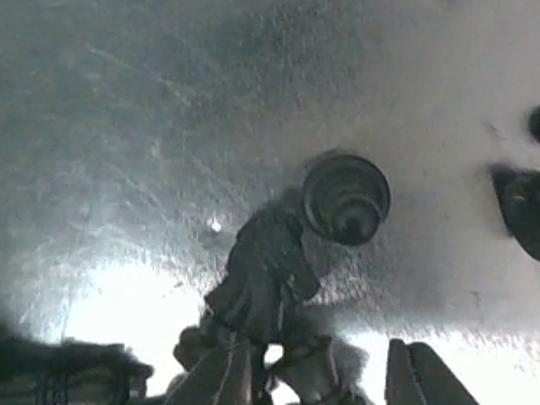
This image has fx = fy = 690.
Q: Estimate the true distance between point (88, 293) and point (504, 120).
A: 8.3 cm
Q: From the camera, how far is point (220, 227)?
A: 12.7 cm
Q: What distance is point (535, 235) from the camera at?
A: 11.5 cm
